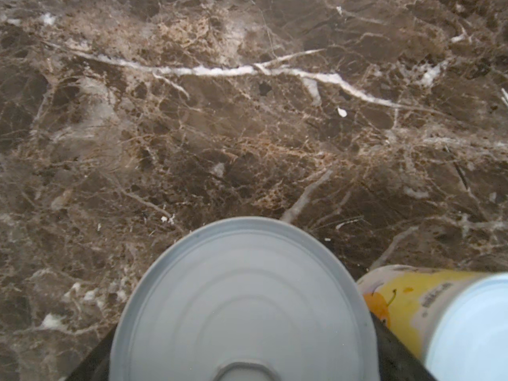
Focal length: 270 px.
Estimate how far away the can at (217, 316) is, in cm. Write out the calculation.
Real span ~ 7.2 cm
Edge pixels: (121, 316), (370, 316)
Apparent span = 370 - 121 = 249 px
Depth = focal length * real span / apparent span = 270 * 7.2 / 249 = 7.8 cm
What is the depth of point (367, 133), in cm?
16.2
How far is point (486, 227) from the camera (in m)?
0.15
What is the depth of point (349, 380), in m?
0.07
